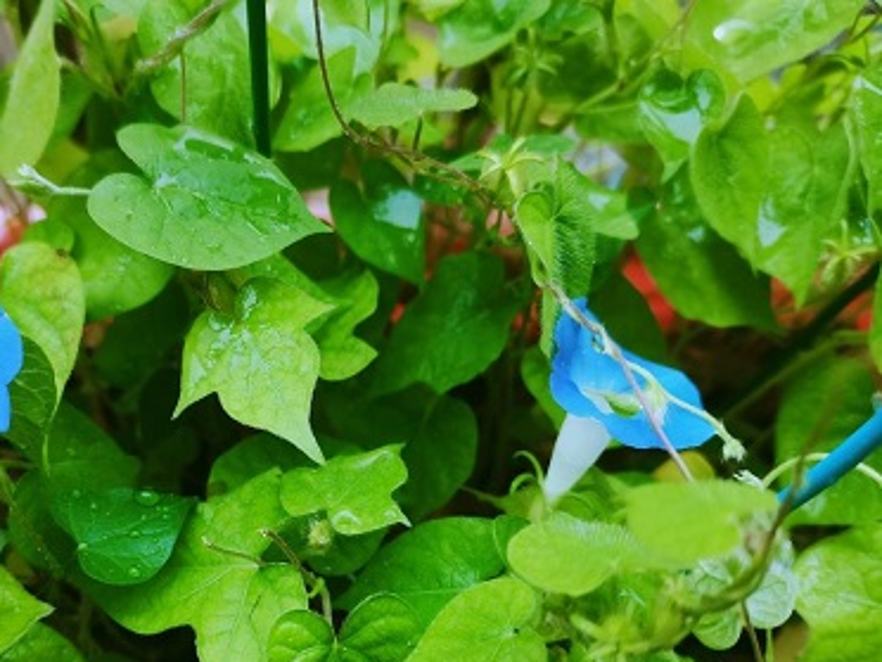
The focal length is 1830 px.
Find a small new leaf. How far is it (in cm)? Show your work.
Location: (259, 361)
Opposite edges: (240, 290), (311, 459)
Span in the image = √((311 - 240)² + (459 - 290)²) = 183 px
True span ≈ 5.2 cm
Depth = focal length × true span / span in the image = 1830 × 5.2 / 183 = 52.0 cm
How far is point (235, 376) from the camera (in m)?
0.525
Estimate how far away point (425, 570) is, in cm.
52.8
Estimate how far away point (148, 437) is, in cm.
63.9
